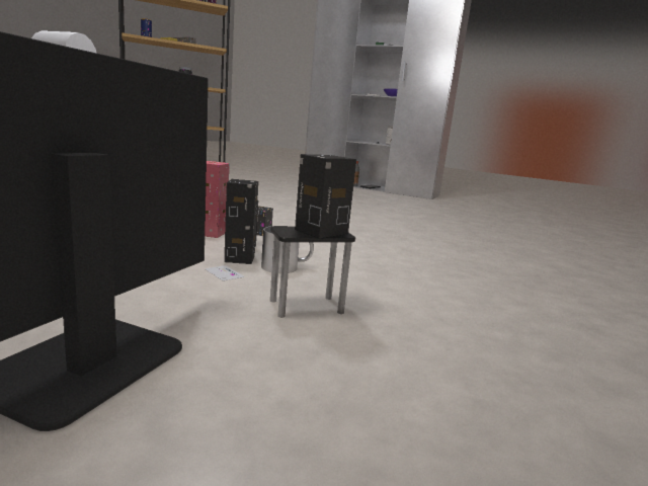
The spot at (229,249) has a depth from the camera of 102.7 cm.
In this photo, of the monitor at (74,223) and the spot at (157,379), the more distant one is the spot at (157,379).
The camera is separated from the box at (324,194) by 72.8 cm.
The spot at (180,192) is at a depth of 68.5 cm.
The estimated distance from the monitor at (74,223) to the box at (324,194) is 37.6 cm.
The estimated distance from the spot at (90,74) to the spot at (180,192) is 22.2 cm.
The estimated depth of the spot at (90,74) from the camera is 50.2 cm.
